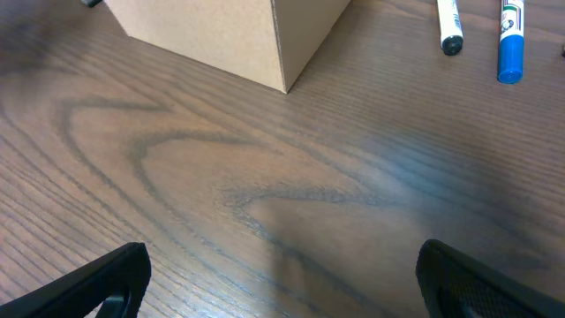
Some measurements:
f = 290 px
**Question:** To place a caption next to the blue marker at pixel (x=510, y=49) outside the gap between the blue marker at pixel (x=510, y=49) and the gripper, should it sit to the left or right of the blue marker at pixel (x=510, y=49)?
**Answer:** Right

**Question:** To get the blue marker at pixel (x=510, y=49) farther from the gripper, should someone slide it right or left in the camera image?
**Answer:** Right

